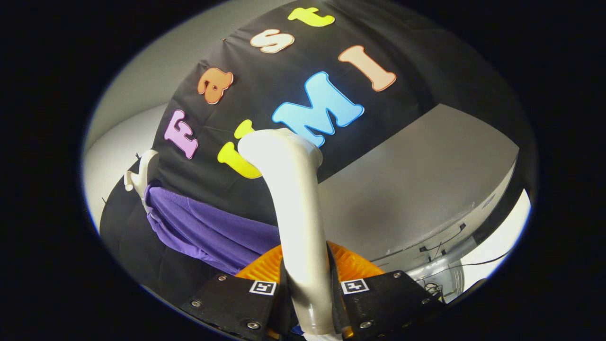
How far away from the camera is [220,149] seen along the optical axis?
2.502 feet

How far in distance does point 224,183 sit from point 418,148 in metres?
1.000

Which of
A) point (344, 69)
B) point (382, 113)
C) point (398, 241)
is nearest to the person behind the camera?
point (398, 241)

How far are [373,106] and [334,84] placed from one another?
0.697ft

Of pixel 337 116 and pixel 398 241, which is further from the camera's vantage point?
pixel 337 116

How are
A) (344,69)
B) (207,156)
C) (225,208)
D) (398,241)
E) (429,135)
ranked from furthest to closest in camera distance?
(225,208)
(207,156)
(344,69)
(429,135)
(398,241)

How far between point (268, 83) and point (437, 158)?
0.729m

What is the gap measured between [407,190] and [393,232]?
101 millimetres

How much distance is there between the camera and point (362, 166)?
419mm

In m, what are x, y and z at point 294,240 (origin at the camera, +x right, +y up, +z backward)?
(-0.010, -0.052, -0.101)

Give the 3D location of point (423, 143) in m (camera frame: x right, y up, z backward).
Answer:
(0.285, 0.095, -0.300)

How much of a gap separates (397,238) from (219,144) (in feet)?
2.948

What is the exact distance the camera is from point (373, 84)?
54.6 centimetres

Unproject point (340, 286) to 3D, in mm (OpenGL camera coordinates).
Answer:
(18, -70, -64)

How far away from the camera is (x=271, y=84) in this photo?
0.583m

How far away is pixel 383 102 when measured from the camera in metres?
0.588

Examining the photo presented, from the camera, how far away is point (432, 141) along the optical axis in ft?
0.909

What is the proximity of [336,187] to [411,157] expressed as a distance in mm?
226

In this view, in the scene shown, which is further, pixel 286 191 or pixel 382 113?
pixel 382 113

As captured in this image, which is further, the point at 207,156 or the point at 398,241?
the point at 207,156

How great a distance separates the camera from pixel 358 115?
25.00 inches

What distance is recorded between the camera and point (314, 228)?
107 millimetres

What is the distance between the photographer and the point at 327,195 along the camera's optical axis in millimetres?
441
